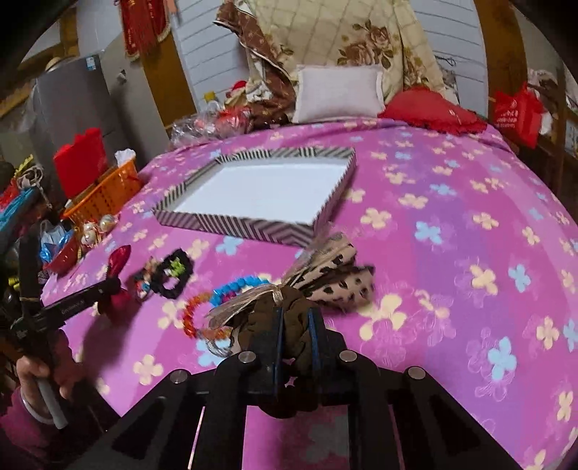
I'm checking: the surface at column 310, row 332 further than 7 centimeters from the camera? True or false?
True.
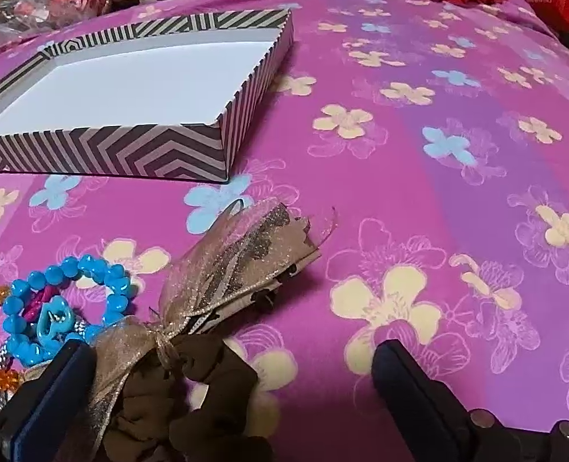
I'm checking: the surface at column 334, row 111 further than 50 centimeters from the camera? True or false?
False.
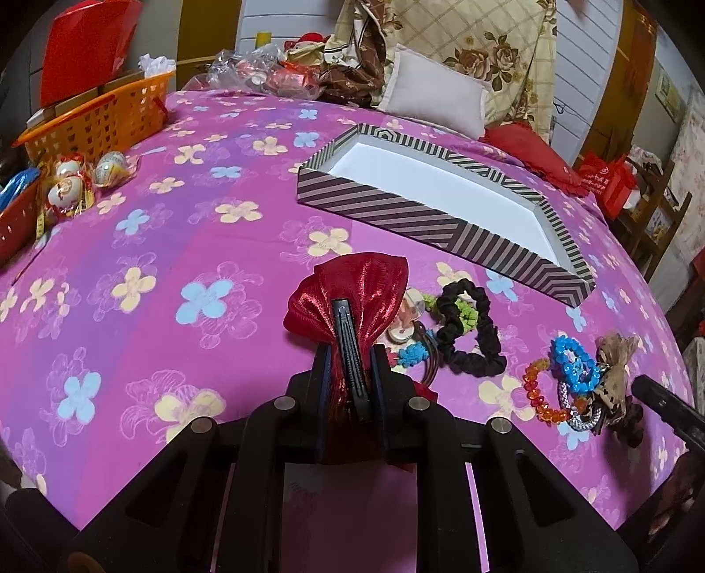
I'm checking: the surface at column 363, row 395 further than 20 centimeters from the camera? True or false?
False.
